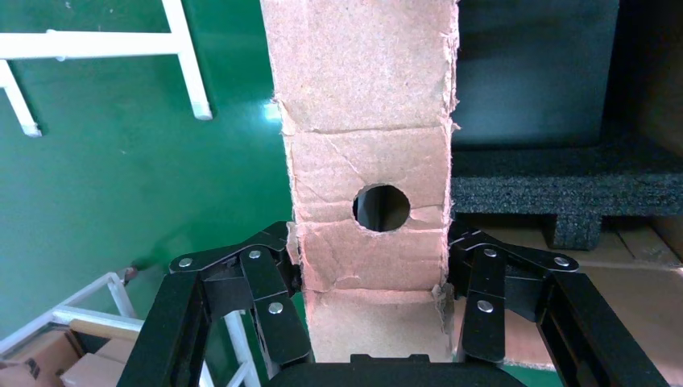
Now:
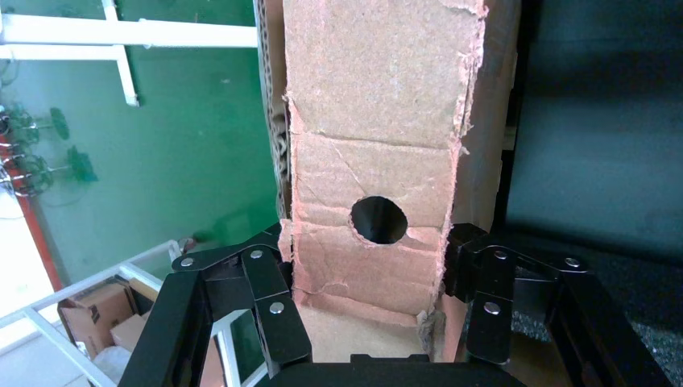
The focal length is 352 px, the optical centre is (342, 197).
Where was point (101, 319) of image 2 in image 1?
[43, 372]
